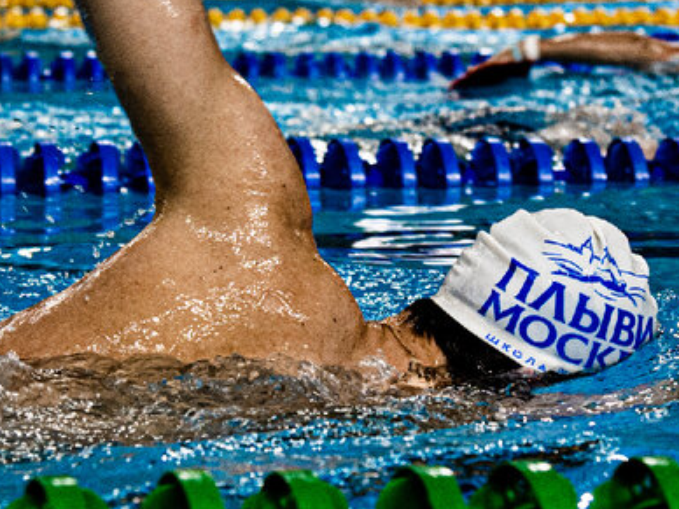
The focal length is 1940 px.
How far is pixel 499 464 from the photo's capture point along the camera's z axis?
249 centimetres

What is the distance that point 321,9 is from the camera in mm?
11003

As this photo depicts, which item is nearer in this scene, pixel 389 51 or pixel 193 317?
pixel 193 317

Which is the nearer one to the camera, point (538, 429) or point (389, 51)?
point (538, 429)

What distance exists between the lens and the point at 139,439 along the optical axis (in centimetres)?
258

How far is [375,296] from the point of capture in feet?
13.2

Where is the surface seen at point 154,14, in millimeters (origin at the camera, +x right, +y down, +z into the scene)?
(-241, -313, 2523)

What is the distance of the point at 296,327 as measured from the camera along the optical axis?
263 cm

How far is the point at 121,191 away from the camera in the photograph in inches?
212

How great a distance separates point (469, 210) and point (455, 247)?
543 mm

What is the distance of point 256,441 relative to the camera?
2632 mm

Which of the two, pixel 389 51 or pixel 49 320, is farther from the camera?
pixel 389 51

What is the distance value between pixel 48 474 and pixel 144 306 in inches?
10.6

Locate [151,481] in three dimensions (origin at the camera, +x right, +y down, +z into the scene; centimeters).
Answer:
(-24, 29, 250)

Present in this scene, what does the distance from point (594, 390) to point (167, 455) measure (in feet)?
2.90

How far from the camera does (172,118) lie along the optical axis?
2560 mm

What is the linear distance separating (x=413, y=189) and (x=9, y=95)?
8.39ft

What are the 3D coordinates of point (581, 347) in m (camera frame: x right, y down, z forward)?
(0.34, 0.13, 2.77)

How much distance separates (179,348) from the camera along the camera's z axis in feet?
8.55

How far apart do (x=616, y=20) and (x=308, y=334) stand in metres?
7.67

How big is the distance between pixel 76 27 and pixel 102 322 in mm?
7449
